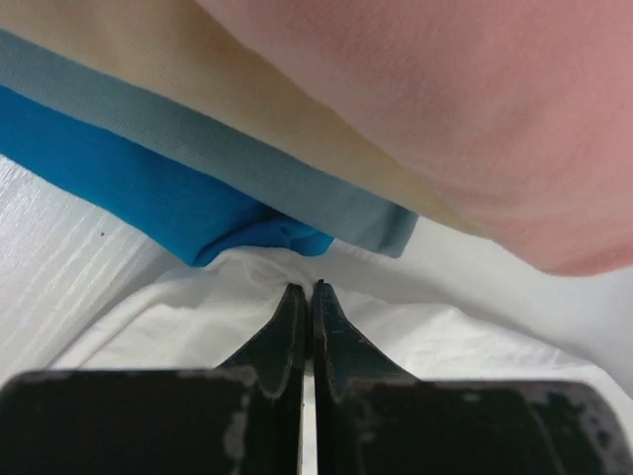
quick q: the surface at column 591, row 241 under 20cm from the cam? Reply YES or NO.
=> YES
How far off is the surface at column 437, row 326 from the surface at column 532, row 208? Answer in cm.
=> 16.1cm
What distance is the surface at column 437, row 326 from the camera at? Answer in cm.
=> 23.4cm
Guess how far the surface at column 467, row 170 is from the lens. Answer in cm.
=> 7.6cm
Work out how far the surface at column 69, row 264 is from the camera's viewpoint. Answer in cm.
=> 15.4cm
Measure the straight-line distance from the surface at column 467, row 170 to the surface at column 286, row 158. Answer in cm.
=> 5.5cm
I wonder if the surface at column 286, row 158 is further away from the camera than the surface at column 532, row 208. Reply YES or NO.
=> YES
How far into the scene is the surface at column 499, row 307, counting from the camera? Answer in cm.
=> 25.9cm
